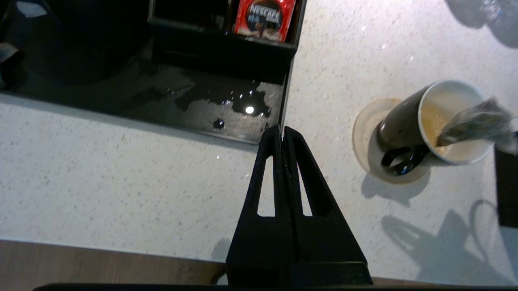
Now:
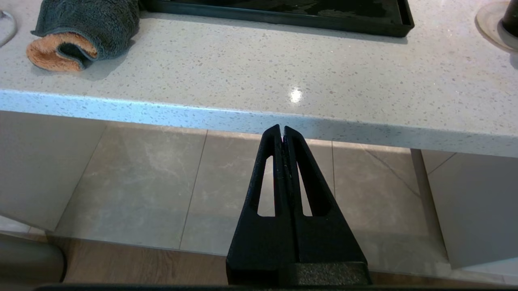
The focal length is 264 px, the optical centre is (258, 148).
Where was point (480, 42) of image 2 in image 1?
[347, 155]
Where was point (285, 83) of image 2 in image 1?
[136, 211]
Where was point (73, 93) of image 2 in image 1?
out of view
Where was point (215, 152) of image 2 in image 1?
hidden
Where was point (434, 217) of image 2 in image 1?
hidden
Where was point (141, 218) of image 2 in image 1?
hidden
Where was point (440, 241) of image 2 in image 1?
hidden
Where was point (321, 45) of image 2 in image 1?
[184, 156]
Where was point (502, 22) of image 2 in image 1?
[377, 129]
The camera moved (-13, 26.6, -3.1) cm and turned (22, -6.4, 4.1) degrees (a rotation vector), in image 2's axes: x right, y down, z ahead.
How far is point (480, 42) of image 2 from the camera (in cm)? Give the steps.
Match in image 1: (347, 155)
Lens distortion: small
Without the rotation = (347, 155) rotated by (-22, 6.4, -4.1) degrees = (395, 257)
Shift in y = 257 - 42 = 215 px
Pixels from centre = 257 - 148 = 109 px
Depth = (focal length · move down - pixels from centre · move ahead) / shift = (264 · 26.6 - 109 · (-3.1)) / 215 = (7022.4 - (-337.9)) / 215 = 7360.3 / 215 = 34.2 cm
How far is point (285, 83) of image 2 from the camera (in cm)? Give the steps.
Match in image 1: (136, 211)
Lens distortion: small
Without the rotation = (136, 211) rotated by (-22, 6.4, -4.1) degrees = (160, 339)
Shift in y = 339 - 83 = 256 px
Pixels from centre = 339 - 148 = 191 px
Depth = (focal length · move down - pixels from centre · move ahead) / shift = (264 · 26.6 - 191 · (-3.1)) / 256 = (7022.4 - (-592.1)) / 256 = 7614.5 / 256 = 29.7 cm
